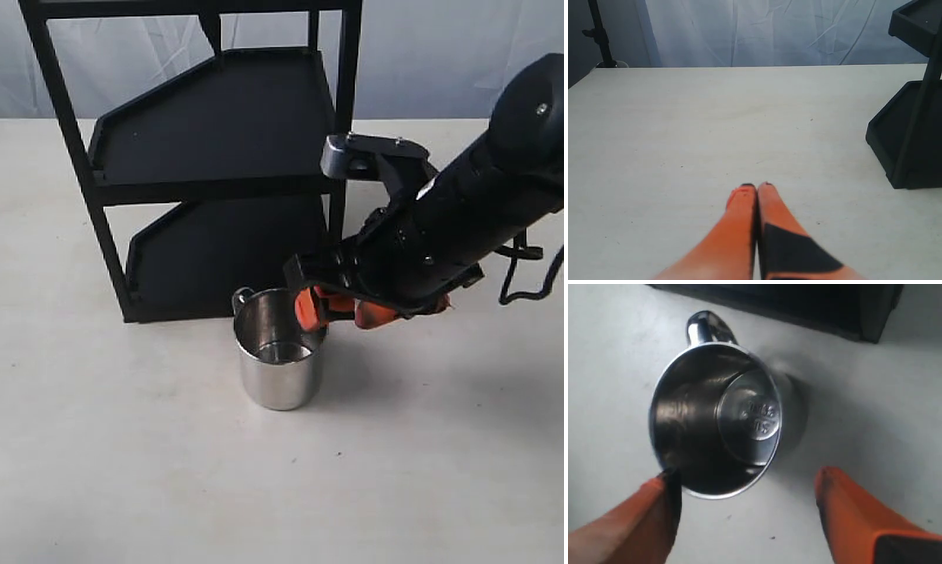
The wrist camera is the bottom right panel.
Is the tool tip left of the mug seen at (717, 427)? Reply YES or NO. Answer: NO
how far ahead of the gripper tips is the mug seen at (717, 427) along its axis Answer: 10.3 cm
